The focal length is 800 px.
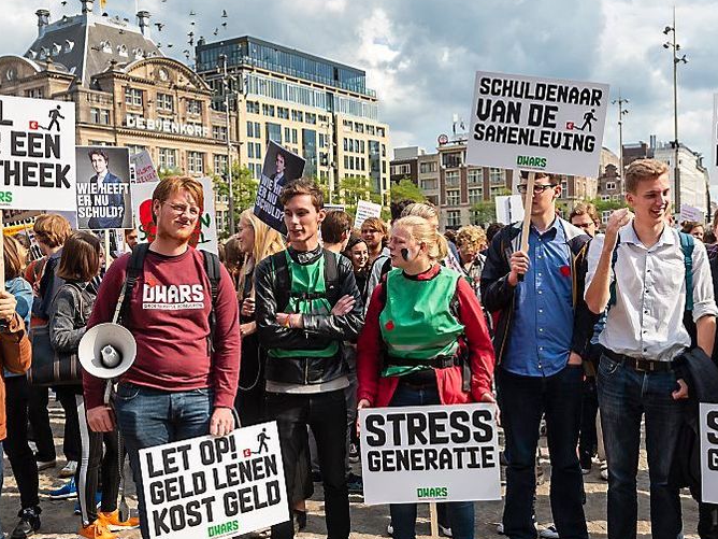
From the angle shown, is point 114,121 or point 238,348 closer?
point 238,348

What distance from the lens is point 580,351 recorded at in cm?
527

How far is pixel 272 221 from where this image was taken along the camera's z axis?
7.49 meters

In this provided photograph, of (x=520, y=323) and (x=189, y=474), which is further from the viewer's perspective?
(x=520, y=323)

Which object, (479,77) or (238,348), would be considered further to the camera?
(479,77)

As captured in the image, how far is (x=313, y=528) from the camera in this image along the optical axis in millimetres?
6275

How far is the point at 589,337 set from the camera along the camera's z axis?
17.4 feet

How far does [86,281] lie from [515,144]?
3.31m

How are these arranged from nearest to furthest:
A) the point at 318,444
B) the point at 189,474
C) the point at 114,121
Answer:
the point at 189,474 < the point at 318,444 < the point at 114,121

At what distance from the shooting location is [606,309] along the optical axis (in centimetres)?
500

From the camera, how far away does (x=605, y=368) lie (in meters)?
4.97

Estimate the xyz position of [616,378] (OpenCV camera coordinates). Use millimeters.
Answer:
(1569, 661, 4897)

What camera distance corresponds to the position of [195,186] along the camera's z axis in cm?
453

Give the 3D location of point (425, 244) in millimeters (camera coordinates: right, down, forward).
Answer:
(396, -149, 4794)

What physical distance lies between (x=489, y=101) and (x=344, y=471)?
2.85 meters

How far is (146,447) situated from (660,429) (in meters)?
2.99

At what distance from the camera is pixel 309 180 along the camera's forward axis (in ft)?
16.6

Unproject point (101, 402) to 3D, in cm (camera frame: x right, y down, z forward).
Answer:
(-146, 76, 452)

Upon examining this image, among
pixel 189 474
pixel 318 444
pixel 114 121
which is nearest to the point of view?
pixel 189 474

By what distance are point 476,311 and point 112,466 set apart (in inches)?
122

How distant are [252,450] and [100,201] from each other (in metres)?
8.06

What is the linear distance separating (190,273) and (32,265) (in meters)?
3.68

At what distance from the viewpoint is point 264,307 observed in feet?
16.2
